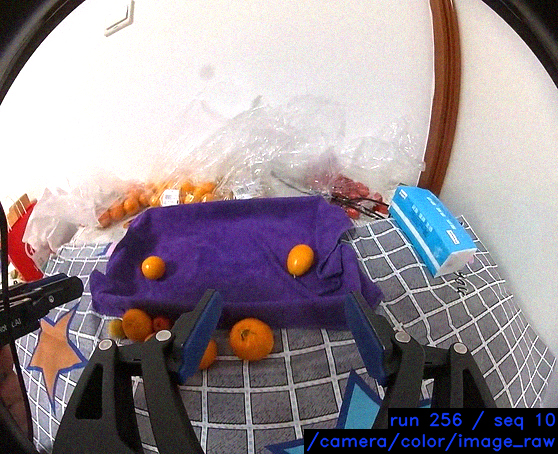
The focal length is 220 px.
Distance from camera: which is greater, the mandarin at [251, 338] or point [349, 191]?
Point [349, 191].
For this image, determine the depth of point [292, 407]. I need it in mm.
151 millimeters.
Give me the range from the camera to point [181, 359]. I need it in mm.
62 millimeters.
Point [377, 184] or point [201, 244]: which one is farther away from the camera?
Point [377, 184].
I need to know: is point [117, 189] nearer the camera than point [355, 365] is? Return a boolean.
False
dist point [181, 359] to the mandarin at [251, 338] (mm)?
125 millimeters.
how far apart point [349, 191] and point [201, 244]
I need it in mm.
279 millimeters.
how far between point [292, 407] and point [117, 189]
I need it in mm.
480 millimeters.
